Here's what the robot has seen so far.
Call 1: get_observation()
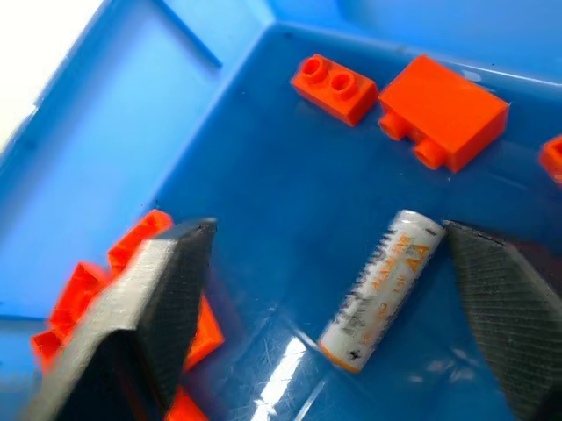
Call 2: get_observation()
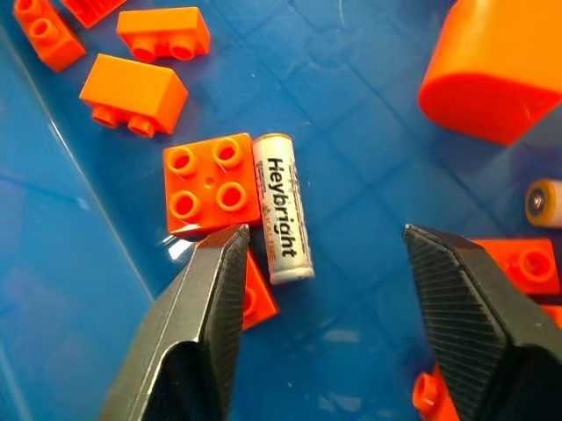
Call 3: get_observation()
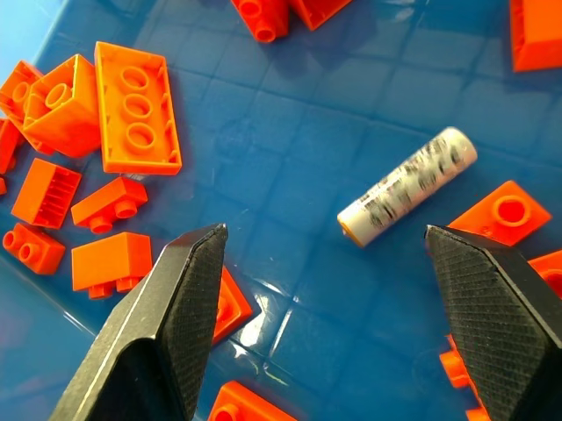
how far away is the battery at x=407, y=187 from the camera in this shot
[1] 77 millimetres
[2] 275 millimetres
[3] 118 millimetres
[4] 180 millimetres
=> 3
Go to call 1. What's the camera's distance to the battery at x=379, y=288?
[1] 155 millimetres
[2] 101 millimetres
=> 2
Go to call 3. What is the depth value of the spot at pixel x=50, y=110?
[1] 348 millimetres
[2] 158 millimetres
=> 2
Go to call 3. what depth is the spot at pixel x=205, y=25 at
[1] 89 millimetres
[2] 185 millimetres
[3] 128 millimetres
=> 2
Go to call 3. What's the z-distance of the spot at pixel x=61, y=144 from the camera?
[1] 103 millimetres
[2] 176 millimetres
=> 2
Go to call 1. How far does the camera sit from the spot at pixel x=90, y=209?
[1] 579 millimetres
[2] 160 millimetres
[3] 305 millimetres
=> 2
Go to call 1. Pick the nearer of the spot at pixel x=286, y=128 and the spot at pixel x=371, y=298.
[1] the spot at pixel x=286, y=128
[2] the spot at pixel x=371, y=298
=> 2
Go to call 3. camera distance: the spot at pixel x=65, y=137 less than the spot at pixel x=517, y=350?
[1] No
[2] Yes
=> 1
